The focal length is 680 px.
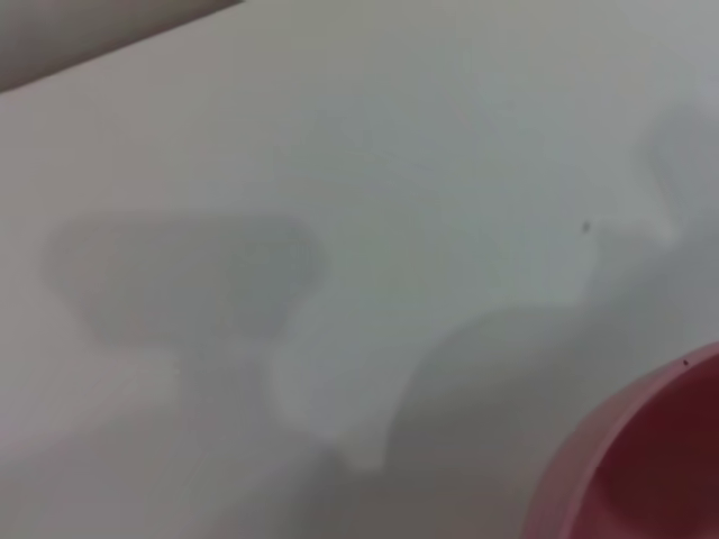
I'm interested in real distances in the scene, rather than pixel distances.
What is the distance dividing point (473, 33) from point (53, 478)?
0.856 feet

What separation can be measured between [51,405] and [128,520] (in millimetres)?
48

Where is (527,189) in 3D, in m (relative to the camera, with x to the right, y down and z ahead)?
(0.077, -0.036, 0.300)

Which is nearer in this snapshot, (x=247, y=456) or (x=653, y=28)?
(x=247, y=456)

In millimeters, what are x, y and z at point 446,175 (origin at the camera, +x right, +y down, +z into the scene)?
(41, -42, 296)

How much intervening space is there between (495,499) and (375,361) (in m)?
0.065

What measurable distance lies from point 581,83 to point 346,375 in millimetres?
182

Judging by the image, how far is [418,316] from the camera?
0.887 feet

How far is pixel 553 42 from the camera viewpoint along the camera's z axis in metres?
0.333

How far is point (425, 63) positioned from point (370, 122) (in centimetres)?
4.4

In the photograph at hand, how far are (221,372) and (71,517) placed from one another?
0.067 metres

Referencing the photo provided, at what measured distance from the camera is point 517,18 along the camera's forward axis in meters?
0.336

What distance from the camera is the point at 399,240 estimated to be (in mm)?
281

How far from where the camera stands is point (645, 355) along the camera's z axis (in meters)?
0.278

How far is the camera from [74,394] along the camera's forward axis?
9.52 inches

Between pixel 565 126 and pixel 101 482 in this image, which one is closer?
pixel 101 482

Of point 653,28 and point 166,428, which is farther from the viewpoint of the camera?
point 653,28

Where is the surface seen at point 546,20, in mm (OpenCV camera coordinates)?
(95, -123, 338)

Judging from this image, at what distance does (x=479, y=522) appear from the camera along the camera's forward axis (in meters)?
0.244

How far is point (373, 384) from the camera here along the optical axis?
0.844 ft

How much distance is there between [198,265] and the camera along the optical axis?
26.5cm
